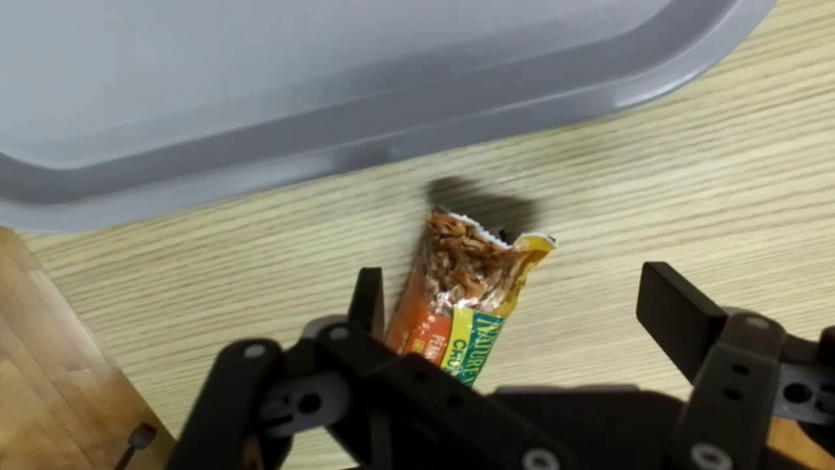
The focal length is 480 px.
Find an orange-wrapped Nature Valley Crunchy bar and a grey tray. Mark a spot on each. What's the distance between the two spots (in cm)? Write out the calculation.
Orange-wrapped Nature Valley Crunchy bar: pixel (471, 269), depth ≈ 17.4 cm
Grey tray: pixel (190, 103), depth ≈ 16.6 cm
Offset across the image ≈ 11.5 cm
Depth offset = 17.4 - 16.6 = 0.8 cm
Total distance = sqrt(offset across the image^2 + depth offset^2) = sqrt(11.5^2 + 0.8^2) = 11.5 cm
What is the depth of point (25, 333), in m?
1.185
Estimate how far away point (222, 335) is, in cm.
22.0
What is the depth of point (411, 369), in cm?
9.6
